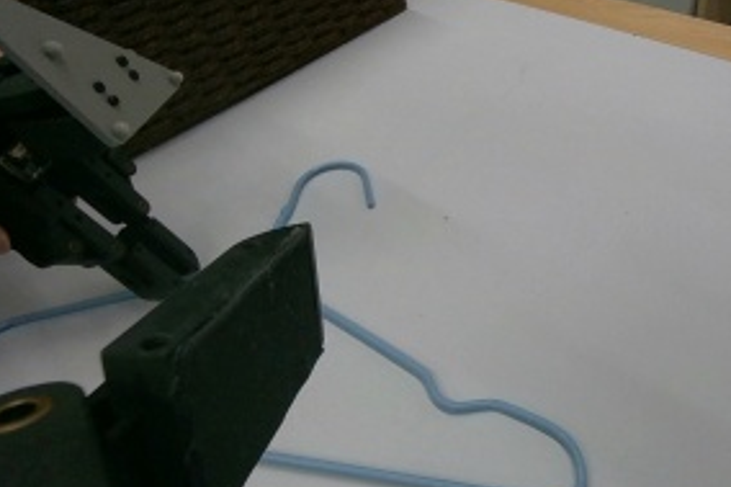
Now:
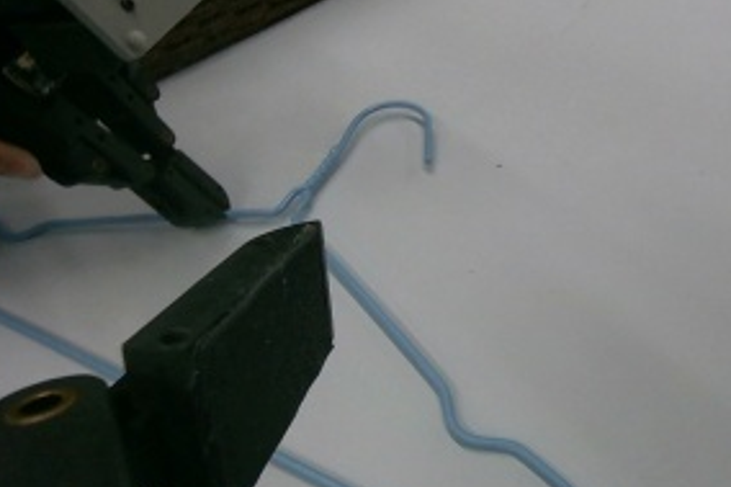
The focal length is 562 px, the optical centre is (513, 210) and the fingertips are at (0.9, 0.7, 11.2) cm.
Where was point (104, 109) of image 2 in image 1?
[85, 187]
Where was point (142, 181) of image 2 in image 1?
[113, 259]
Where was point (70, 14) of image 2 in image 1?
[65, 111]
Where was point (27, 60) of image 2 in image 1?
[19, 150]
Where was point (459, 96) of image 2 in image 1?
[407, 157]
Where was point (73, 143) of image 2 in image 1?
[53, 225]
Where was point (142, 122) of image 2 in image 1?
[120, 195]
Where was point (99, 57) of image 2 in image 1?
[85, 145]
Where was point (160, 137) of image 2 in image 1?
[136, 208]
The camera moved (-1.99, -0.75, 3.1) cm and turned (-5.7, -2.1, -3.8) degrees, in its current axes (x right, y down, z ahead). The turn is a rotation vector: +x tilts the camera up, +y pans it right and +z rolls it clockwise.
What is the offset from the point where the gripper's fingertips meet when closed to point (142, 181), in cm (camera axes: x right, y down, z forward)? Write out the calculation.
In image 1: (113, 259)
Lens distortion: small
Corrected for the turn = (113, 259) rotated by (5.7, 2.1, 3.8) degrees = (143, 177)
Disparity in y = 177 − 181 = -4 px, too small to triangulate
Depth ≈ 26.3 cm
Right of the camera ≈ -17.6 cm
Down from the camera ≈ -1.4 cm
From the fingertips = (right, down, depth) − fingertips = (-17.6, -1.4, 26.3) − (0.9, 0.7, 11.2) = (-18.5, -2.1, 15.1) cm
Between the fingers? no
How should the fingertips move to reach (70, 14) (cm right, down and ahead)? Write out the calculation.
In image 1: (65, 111)
Lens distortion: too large to triangulate
Depth ≈ 21.1 cm
Right of the camera ≈ -16.8 cm
Down from the camera ≈ -7.5 cm
From the fingertips = (right, down, depth) − fingertips = (-16.8, -7.5, 21.1) − (0.9, 0.7, 11.2) = (-17.7, -8.2, 9.9) cm
Between the fingers? no
